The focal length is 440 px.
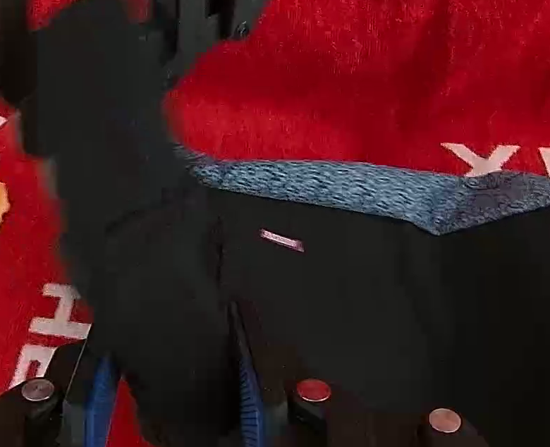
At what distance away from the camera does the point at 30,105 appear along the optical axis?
0.093 m

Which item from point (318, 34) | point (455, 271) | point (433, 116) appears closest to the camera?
point (455, 271)

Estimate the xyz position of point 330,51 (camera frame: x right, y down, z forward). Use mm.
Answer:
(39, -109, 265)

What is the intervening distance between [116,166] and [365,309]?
138mm

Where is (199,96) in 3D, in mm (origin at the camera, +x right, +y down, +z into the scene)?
(-51, -89, 296)

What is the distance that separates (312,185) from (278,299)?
6.3cm

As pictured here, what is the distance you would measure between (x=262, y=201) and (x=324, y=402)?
0.150m

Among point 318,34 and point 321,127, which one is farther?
point 321,127

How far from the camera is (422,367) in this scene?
0.183m

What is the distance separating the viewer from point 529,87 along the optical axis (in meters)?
0.270

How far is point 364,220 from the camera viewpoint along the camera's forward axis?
0.224m

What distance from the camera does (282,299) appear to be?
19.2 centimetres

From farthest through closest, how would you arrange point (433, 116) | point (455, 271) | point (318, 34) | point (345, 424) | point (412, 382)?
point (433, 116)
point (318, 34)
point (455, 271)
point (412, 382)
point (345, 424)

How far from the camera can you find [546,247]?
0.204 meters

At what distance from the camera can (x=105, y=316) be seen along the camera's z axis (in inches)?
3.89

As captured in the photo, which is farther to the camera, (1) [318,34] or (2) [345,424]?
(1) [318,34]

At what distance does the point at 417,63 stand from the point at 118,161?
23.3 cm

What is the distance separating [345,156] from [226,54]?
0.344 ft

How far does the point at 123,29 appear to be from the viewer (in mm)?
94

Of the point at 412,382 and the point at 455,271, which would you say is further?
the point at 455,271

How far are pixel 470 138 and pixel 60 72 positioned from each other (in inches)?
11.19

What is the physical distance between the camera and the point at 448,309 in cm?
20.0

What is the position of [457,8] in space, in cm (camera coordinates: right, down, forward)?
(12.2, -12.8, 23.4)
